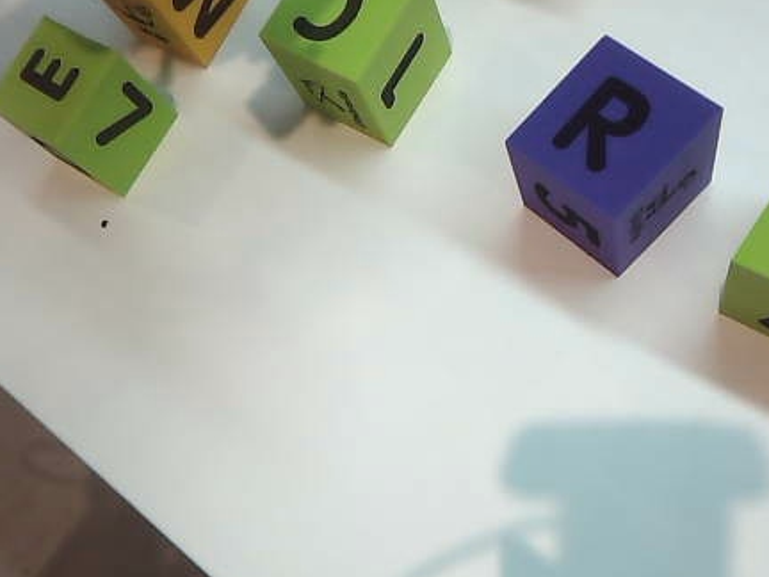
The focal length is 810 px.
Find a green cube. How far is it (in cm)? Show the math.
Location: (68, 91)
Opposite edges: (52, 152), (118, 53)
Size in pixels = sqrt((118 - 52)**2 + (152 - 53)**2) = 119 px
Physical size ~ 5.2 cm
Depth = focal length * physical size / size in pixels = 810 * 5.2 / 119 = 35.4 cm
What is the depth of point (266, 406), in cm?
34.8
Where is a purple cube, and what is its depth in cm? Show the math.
Location: (615, 152)
Opposite edges: (550, 222), (680, 83)
Size in pixels = sqrt((680 - 550)**2 + (222 - 83)**2) = 190 px
Physical size ~ 6.5 cm
Depth = focal length * physical size / size in pixels = 810 * 6.5 / 190 = 27.7 cm
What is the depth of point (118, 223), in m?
0.397
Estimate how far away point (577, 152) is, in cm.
27.6
